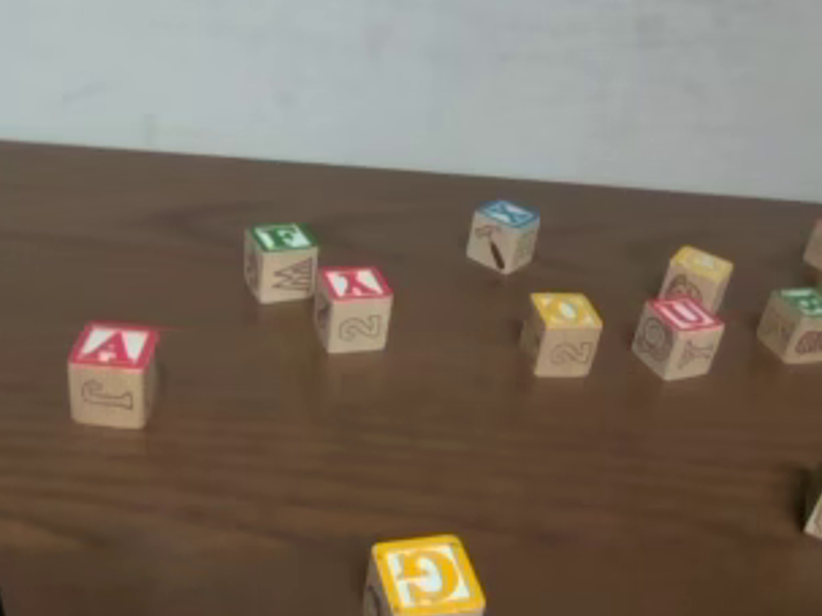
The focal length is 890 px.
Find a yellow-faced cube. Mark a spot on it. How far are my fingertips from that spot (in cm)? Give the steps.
Where the fingertips would meet: at (408, 611), depth ≈ 9.5 cm
Yellow-faced cube: at (424, 606), depth ≈ 26.8 cm
Forward = object depth − fingertip depth = 26.8 − 9.5 = 17.3 cm
Right of the fingertips ≈ 0.3 cm
Down from the fingertips ≈ 6.0 cm
Total distance = √(forward² + right² + down²) = √(17.3² + 0.3² + 6.0²) = 18.3 cm
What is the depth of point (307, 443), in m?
0.369
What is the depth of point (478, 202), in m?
0.602
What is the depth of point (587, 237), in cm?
57.8
